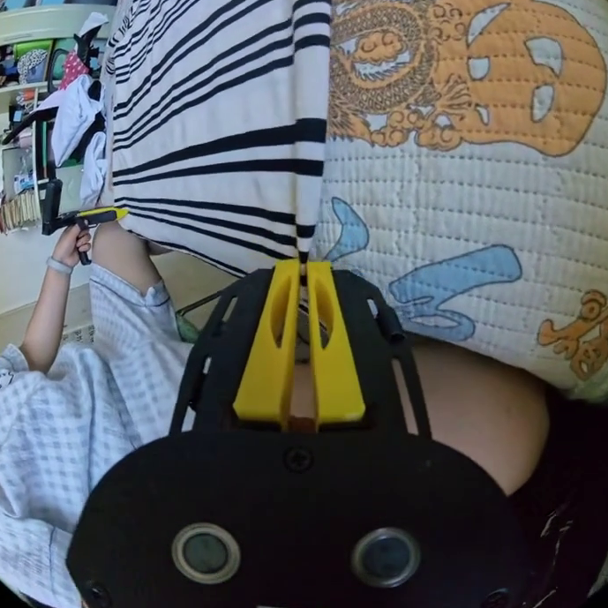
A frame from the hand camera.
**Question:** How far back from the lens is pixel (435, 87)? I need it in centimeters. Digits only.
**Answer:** 7.1

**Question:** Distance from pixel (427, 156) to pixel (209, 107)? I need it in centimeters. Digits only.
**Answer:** 17.1

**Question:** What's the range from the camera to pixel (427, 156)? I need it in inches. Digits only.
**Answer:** 3.4

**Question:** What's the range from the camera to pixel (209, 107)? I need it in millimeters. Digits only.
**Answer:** 149

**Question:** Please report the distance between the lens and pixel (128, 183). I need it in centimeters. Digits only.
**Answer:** 32.5

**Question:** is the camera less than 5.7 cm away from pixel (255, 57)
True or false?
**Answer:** False.

